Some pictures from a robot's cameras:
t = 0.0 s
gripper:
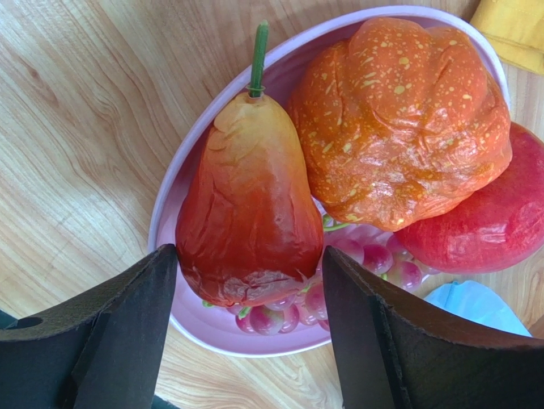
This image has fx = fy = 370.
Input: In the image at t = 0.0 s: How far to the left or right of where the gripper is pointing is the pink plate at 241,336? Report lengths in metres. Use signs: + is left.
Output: 0.005
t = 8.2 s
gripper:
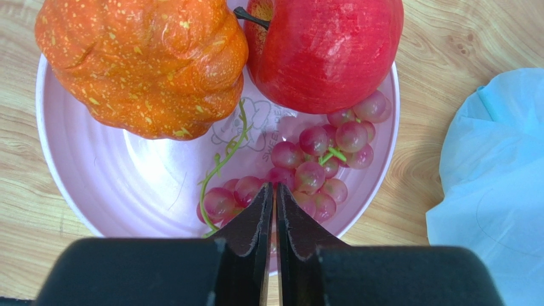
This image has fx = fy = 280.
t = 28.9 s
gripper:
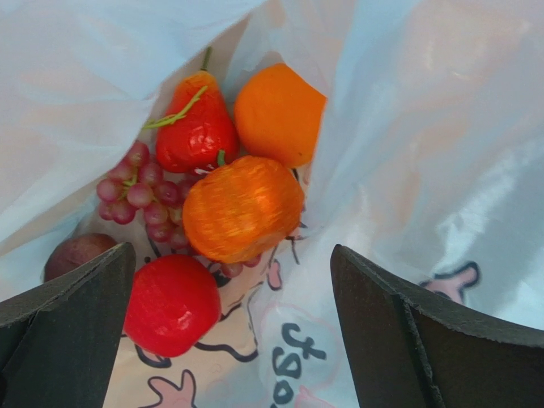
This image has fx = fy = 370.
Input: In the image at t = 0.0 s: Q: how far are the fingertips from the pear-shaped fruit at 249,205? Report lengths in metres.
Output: 0.035
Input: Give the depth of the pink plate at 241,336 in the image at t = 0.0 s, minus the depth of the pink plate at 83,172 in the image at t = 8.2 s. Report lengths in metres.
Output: 0.071
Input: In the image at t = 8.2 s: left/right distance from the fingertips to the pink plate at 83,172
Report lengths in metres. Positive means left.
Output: 0.105
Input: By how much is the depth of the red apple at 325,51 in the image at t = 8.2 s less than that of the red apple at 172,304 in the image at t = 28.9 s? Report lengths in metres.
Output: 0.151
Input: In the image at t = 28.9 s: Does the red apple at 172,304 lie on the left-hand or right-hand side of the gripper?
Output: left
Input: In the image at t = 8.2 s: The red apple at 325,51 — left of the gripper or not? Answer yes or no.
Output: no
